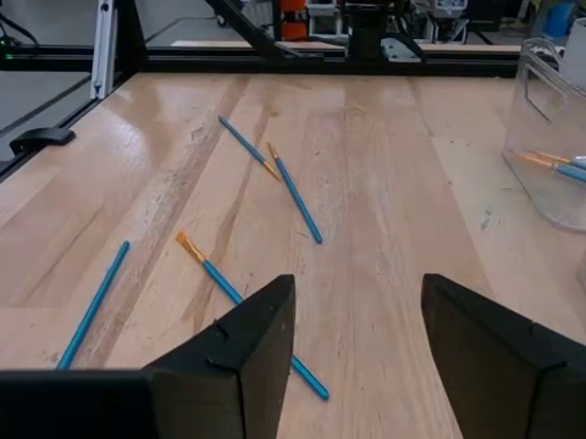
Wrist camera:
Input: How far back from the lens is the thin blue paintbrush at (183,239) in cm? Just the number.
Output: 30.2
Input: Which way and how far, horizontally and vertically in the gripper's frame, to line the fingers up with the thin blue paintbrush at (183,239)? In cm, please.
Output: left 11.6, down 6.3
